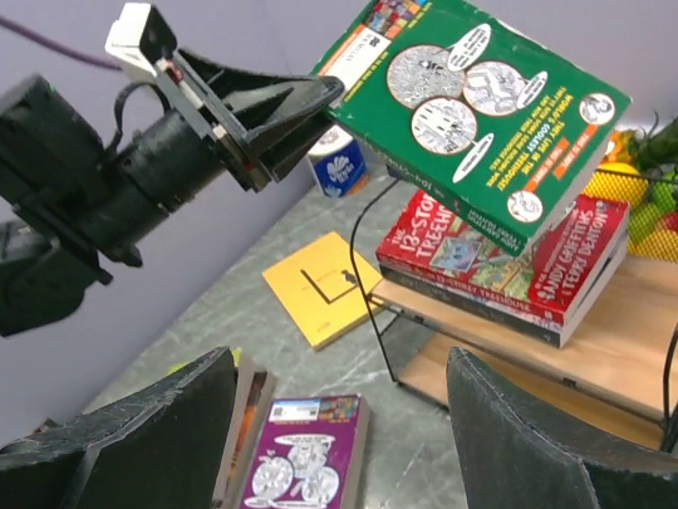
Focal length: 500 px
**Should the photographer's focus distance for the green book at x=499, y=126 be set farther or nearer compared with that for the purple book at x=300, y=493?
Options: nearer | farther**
nearer

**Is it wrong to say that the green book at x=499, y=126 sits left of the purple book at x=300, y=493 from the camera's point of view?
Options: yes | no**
yes

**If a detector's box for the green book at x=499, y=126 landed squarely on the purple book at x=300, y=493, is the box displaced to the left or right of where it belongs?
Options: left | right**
left

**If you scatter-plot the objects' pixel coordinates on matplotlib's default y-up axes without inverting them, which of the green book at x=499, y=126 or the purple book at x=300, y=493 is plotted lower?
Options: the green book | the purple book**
the green book

